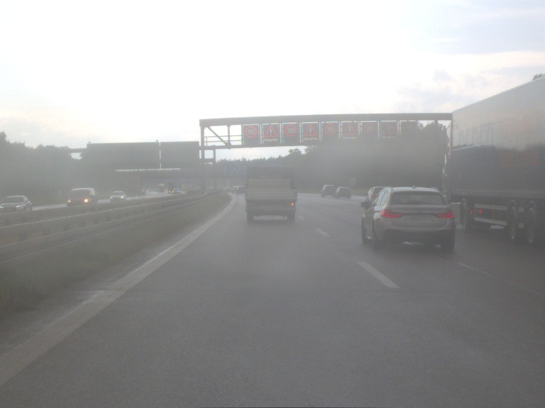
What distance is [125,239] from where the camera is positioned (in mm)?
28264

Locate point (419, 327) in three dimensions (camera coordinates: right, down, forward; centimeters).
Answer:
(158, 132, 1257)

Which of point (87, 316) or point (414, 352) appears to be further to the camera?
point (87, 316)

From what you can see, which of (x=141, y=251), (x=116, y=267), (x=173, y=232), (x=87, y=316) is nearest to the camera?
(x=87, y=316)

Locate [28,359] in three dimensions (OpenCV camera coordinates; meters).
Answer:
(-2.17, 1.37, 10.38)

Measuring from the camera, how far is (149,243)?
2759 cm

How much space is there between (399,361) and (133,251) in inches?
585

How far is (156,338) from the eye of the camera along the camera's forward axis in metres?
11.9

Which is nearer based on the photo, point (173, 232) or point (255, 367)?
point (255, 367)

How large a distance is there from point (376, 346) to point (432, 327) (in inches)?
56.0

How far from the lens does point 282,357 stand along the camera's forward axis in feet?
33.3

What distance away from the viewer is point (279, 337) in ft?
39.2

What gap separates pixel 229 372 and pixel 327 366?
0.84 m

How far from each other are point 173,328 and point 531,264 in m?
13.2

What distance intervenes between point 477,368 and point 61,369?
351cm

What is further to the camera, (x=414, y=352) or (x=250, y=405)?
(x=414, y=352)

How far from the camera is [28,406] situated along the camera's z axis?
821cm

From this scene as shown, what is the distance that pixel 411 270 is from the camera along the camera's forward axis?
24.5 m

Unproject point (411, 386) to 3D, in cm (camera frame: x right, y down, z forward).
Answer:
(110, 143, 921)

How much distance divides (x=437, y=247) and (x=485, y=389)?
16.0 m

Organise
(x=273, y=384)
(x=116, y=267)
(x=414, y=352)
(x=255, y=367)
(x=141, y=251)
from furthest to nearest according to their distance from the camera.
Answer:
(x=141, y=251) > (x=116, y=267) > (x=414, y=352) > (x=255, y=367) > (x=273, y=384)

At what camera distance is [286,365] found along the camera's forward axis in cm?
974

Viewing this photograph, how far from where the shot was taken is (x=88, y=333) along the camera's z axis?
12.4 metres
